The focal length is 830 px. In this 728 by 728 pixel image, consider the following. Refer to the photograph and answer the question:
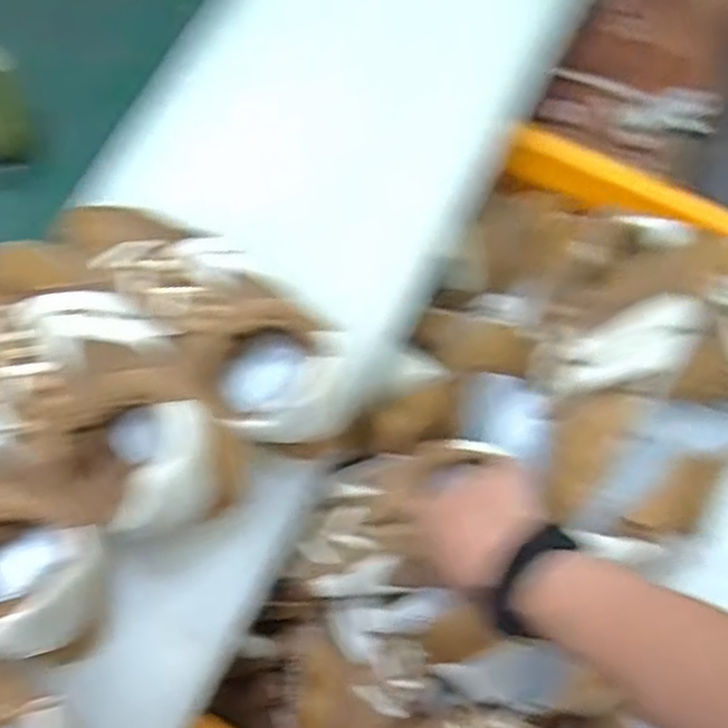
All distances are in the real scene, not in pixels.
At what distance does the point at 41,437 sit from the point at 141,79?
0.366 meters

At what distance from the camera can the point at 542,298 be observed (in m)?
0.792

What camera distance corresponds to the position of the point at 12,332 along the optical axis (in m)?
0.475

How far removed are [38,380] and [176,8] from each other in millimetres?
397

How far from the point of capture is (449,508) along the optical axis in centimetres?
51.0

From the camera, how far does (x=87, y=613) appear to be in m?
0.444

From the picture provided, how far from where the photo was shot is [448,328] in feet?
2.291

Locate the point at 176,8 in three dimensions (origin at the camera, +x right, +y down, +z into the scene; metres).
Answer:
(-0.160, -0.287, 0.725)

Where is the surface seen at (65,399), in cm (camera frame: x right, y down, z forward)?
(-17.1, 2.1, 45.6)

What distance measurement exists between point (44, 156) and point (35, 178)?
1.8cm

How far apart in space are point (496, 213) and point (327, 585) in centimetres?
44.8

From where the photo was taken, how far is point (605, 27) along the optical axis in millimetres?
960

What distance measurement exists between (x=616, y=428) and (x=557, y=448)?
0.038 meters

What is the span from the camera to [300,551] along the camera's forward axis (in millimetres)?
572

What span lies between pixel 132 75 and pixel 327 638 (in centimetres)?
47.6

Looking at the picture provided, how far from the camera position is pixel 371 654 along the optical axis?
0.580 metres

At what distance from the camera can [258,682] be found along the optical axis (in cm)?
58.5

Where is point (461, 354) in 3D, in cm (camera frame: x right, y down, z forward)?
(7.3, -0.2, 69.3)
